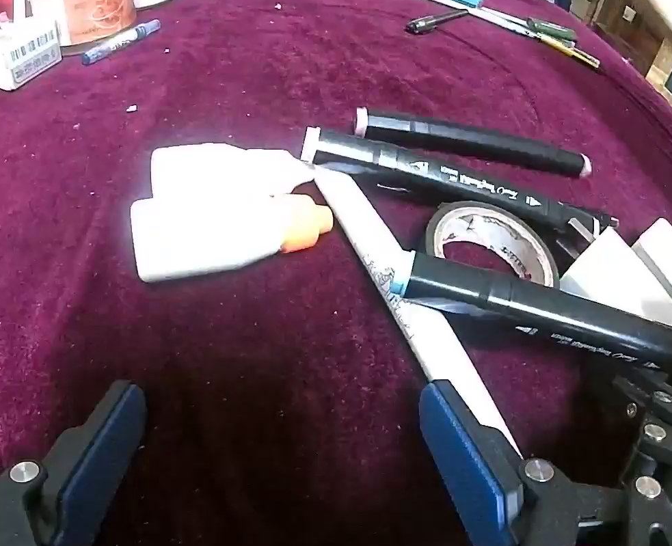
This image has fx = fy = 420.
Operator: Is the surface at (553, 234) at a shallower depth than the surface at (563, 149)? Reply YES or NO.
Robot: YES
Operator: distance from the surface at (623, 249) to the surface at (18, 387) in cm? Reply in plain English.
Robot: I'd say 24.0 cm.
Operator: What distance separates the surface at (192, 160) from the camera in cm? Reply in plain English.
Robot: About 14.0 cm.
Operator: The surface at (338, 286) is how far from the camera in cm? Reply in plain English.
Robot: 15.0 cm.
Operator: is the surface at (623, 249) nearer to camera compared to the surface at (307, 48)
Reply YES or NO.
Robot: YES
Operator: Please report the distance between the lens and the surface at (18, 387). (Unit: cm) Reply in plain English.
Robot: About 10.4 cm from the camera.
